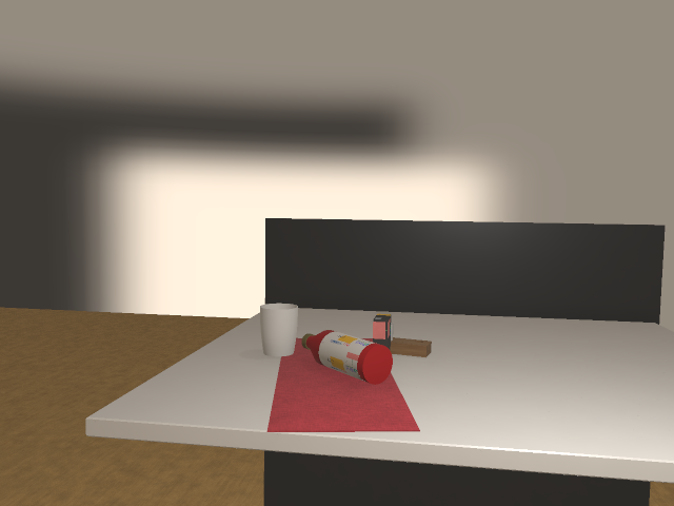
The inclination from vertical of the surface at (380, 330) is 0 deg.
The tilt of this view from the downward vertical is 86 deg.
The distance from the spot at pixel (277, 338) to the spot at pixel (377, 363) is 25 cm.
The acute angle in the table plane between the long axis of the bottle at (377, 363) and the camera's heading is 37 deg.
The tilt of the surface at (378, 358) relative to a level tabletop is 90 deg.
